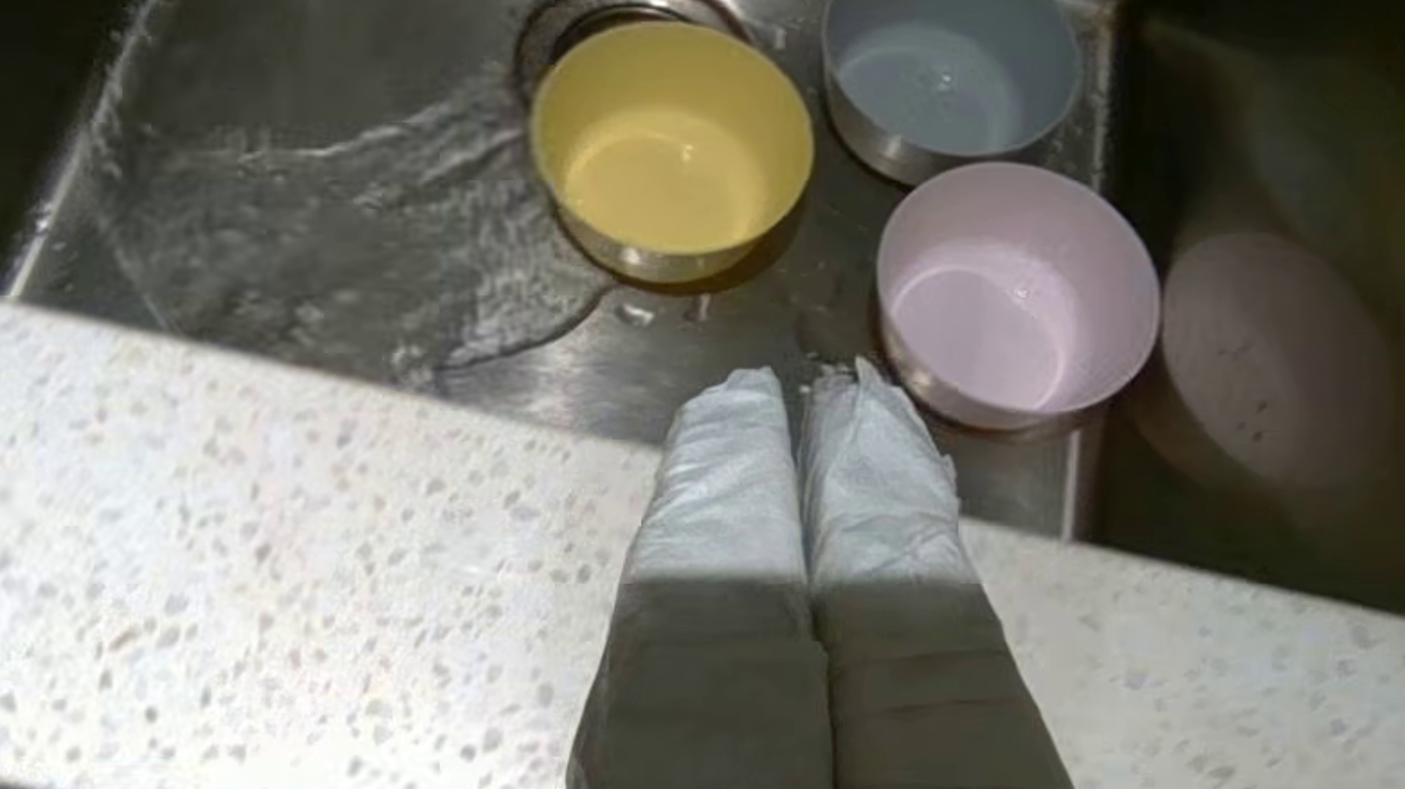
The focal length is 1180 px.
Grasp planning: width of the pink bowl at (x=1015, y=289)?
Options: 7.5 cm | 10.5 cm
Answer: 10.5 cm
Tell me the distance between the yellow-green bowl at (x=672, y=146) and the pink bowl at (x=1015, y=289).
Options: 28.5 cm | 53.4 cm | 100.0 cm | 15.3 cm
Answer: 15.3 cm
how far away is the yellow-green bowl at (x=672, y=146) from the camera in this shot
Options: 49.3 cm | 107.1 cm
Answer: 49.3 cm
